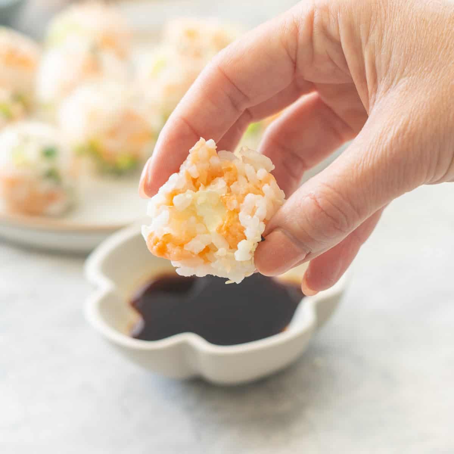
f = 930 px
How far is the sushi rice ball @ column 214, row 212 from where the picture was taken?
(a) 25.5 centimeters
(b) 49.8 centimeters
a

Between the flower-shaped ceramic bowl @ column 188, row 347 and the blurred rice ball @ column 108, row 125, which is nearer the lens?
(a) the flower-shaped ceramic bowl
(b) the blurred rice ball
a

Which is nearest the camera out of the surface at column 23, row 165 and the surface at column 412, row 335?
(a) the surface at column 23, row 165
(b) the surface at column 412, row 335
b

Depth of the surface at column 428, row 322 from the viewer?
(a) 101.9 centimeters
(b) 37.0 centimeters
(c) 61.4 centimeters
b

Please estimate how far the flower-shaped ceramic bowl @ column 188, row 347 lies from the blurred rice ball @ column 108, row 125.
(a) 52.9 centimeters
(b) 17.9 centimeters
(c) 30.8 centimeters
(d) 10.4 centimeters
b

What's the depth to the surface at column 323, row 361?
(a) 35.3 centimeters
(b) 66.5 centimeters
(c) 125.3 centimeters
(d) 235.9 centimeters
a

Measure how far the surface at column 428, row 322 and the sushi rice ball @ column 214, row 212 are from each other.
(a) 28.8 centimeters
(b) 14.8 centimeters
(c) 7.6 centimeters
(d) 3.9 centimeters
b

